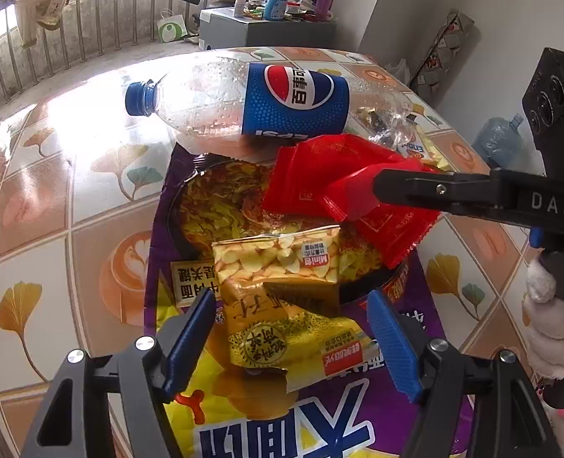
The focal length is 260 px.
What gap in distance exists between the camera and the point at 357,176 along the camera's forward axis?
139 mm

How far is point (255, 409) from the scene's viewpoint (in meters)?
0.098

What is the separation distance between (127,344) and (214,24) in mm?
1155

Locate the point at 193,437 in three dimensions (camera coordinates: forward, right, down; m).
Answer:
(0.083, -0.041, 0.094)

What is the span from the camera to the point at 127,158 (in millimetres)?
178

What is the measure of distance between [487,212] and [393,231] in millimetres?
68

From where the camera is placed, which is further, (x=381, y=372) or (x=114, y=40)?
(x=114, y=40)

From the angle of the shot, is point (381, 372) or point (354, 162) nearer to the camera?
point (381, 372)

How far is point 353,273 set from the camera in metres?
0.148

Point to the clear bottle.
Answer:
[246, 104]

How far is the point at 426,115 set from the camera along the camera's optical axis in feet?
1.063

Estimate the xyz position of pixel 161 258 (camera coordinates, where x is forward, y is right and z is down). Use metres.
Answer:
(0.123, -0.062, 0.015)

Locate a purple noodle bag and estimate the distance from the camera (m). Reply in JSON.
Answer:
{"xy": [309, 429], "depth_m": 0.096}

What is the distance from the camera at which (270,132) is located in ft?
0.618

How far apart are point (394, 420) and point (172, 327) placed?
123 mm

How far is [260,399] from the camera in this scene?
4.00 inches

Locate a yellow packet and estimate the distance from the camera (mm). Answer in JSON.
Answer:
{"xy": [276, 282], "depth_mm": 117}

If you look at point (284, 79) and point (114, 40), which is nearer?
point (284, 79)

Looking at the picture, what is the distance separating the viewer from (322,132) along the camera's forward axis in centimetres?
18.7

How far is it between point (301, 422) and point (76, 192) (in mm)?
214
